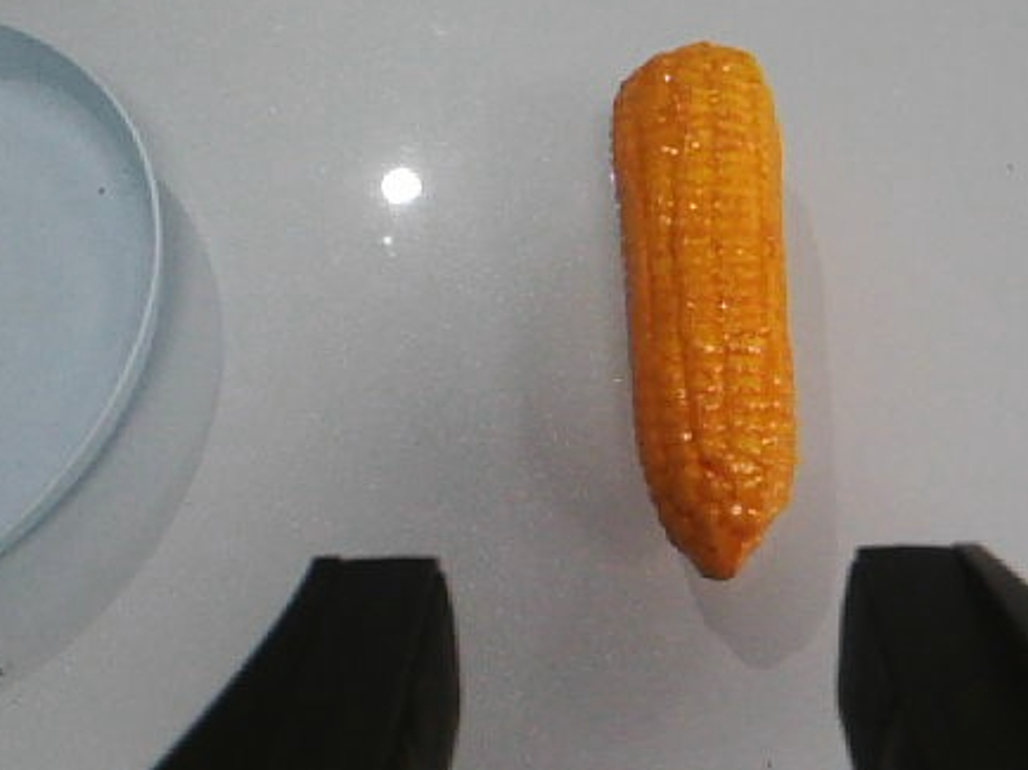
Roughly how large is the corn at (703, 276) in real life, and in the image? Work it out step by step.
True span ≈ 13.2 cm
Edges: (691, 46), (719, 578)
Span in pixels = √((719 - 691)² + (578 - 46)²) = 533 px
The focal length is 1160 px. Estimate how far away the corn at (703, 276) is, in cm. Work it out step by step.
Depth = focal length · true span / span in pixels = 1160 · 13.2 / 533 = 28.7 cm
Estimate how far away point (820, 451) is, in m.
0.30
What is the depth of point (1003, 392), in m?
0.30
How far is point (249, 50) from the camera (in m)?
0.36
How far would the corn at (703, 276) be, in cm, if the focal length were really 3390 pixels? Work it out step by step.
Depth = focal length · true span / span in pixels = 3390 · 13.2 / 533 = 84.0 cm
